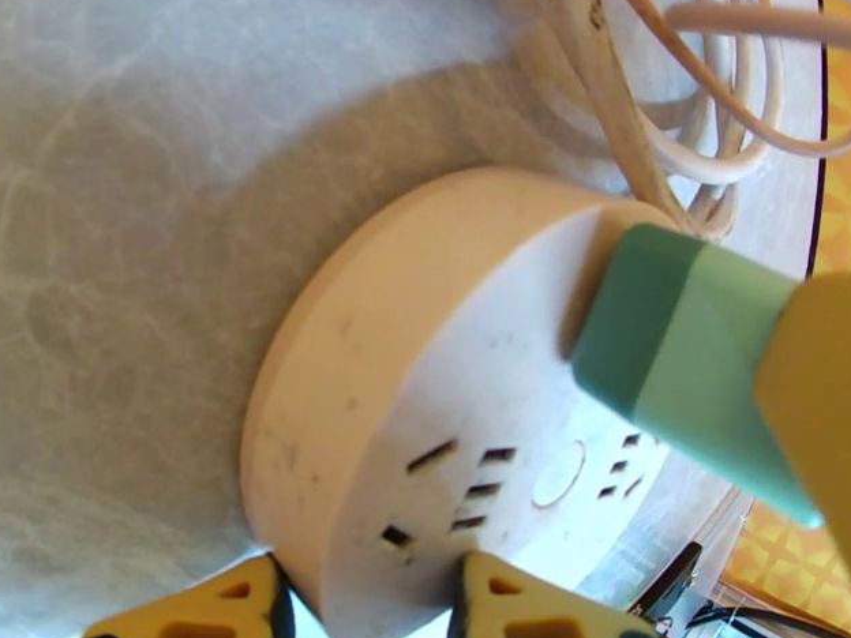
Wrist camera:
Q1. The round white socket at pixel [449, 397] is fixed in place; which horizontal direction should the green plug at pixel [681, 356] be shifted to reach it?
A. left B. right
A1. A

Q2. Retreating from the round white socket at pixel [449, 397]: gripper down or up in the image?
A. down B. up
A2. A

